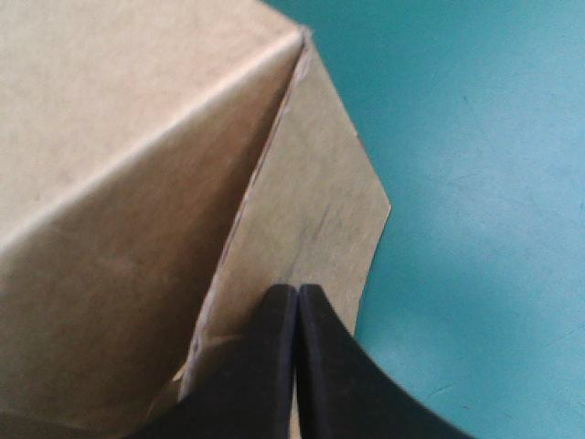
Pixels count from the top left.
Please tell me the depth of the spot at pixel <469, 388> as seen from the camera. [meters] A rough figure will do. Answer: 0.24 meters
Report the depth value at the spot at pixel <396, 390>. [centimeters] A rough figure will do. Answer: 7 centimeters
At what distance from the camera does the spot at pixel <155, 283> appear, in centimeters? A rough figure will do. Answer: 10 centimeters
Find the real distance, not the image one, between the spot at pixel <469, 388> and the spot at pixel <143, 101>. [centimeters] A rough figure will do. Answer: 23 centimeters
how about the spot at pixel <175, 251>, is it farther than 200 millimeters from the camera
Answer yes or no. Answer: no
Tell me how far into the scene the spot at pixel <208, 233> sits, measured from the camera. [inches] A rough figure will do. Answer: 4 inches
